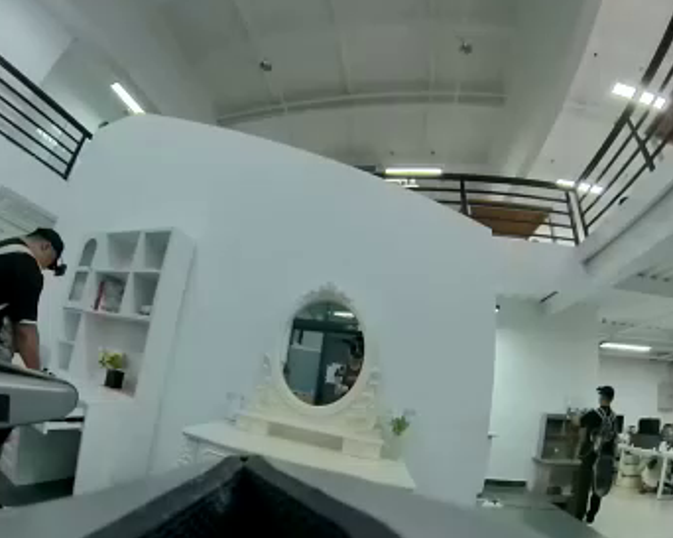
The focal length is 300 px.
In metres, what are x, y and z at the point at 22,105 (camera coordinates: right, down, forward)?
(-3.392, -2.151, 2.011)

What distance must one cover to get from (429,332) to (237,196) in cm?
154.5

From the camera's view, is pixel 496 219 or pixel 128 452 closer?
pixel 128 452

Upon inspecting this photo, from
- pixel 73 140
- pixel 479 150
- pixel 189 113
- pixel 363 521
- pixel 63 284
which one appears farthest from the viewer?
pixel 479 150

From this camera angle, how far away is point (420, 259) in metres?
1.713

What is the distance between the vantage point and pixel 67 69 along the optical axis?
2.812 m

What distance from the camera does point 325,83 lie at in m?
5.320

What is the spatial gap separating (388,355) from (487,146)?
611.7cm

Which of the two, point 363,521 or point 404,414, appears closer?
point 363,521

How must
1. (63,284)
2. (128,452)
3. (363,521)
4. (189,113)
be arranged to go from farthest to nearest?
(189,113) > (63,284) > (128,452) > (363,521)

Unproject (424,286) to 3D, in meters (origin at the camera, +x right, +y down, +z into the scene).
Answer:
(0.476, 0.090, 1.649)

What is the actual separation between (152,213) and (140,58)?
4037 millimetres

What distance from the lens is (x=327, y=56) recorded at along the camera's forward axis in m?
4.775

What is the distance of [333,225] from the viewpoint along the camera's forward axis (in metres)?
1.851

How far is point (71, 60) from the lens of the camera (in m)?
2.840

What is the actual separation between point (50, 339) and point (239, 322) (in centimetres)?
162.2

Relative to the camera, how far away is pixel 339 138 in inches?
249.80

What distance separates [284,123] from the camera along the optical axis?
606.1cm

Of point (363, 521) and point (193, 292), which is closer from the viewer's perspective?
point (363, 521)

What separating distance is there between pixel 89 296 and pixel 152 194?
1051 mm

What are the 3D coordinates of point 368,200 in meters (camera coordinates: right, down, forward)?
(0.208, -0.428, 1.900)

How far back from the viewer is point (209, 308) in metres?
1.726

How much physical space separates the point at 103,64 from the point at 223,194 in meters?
4.113
